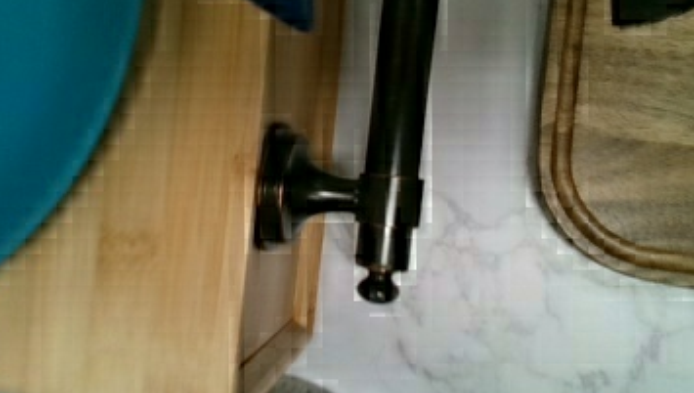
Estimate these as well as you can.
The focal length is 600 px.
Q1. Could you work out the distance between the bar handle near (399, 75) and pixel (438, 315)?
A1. 6 inches

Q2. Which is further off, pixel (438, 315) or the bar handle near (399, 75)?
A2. Pixel (438, 315)

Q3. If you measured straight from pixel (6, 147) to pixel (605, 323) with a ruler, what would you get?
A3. 11 inches

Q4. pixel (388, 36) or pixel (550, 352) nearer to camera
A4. Pixel (388, 36)

